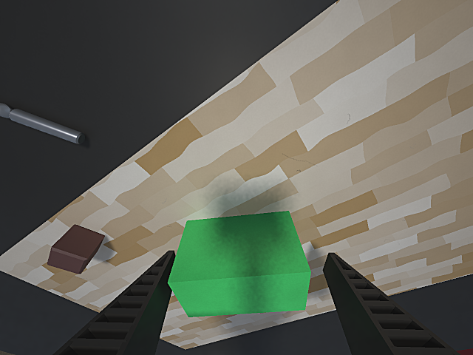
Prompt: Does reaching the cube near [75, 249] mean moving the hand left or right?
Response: That's left.

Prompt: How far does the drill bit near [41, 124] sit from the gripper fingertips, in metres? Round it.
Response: Distance is 0.13 m.

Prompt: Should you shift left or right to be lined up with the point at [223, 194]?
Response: I'd say left.

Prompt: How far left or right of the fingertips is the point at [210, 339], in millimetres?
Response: Best guess: 46 mm left.

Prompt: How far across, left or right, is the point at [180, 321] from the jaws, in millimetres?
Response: Should be 78 mm left.

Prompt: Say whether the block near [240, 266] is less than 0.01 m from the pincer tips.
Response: No

